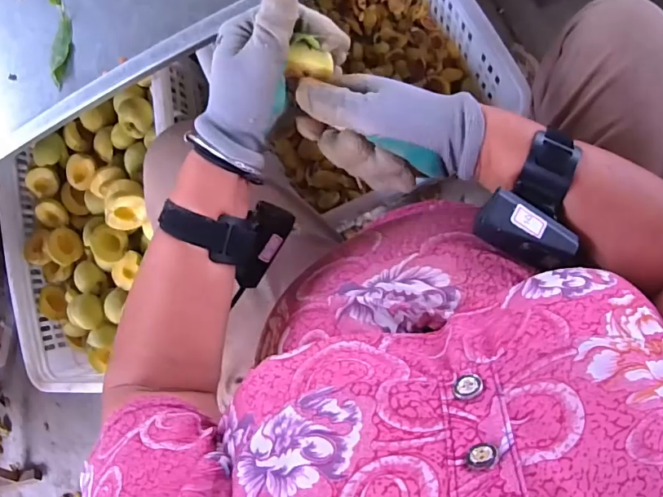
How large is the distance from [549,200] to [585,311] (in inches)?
4.05

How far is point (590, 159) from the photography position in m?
0.313

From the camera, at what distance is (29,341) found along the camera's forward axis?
0.713 m

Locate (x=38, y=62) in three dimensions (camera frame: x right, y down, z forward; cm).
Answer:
(-38.6, -23.2, 54.4)

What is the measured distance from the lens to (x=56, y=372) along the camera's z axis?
0.740 meters

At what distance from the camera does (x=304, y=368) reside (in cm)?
27.1

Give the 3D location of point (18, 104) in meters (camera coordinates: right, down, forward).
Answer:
(-0.414, -0.176, 0.550)

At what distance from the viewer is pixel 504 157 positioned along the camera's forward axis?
330 millimetres

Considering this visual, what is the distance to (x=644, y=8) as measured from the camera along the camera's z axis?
347 millimetres

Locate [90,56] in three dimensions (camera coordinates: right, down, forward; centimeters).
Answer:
(-29.4, -22.6, 52.6)

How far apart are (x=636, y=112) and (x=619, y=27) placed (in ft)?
0.258

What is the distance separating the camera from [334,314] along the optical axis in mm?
343

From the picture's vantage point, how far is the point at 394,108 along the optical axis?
330 mm

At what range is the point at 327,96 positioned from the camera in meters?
0.337
